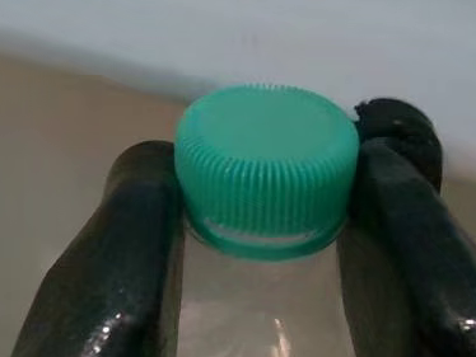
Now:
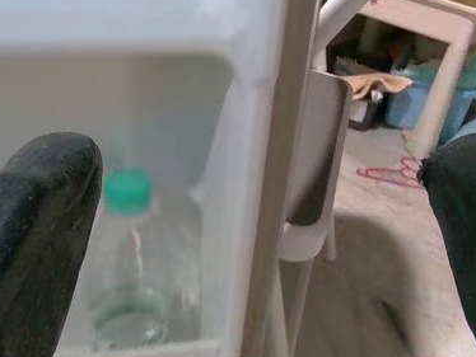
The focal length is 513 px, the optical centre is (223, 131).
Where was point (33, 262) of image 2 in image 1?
on the gripper
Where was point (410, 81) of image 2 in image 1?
out of view
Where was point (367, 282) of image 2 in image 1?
out of view
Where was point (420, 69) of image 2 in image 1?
out of view
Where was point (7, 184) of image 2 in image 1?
on the gripper
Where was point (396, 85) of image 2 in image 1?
out of view
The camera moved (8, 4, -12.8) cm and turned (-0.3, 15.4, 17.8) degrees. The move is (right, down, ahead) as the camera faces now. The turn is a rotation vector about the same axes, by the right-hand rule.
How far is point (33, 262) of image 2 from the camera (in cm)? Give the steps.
Same point in image 1: it moves with the camera, so can't triangulate
Depth by eye ~ 6.8 cm
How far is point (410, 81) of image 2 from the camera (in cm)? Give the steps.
Same point in image 1: out of view, so can't triangulate
Depth by eye ~ 134.6 cm
